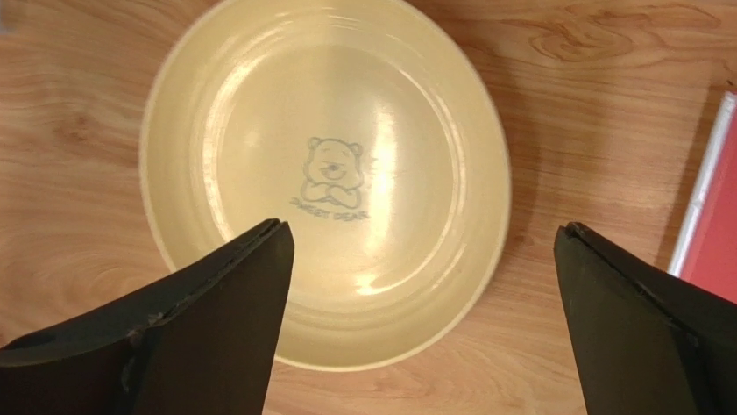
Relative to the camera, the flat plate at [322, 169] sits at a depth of 0.309 m.
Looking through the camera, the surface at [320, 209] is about 0.316 m away.
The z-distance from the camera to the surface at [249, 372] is 0.123 m.
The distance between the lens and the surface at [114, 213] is 0.367 m.
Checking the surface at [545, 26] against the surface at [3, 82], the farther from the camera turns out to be the surface at [3, 82].
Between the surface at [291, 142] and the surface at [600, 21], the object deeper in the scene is the surface at [291, 142].
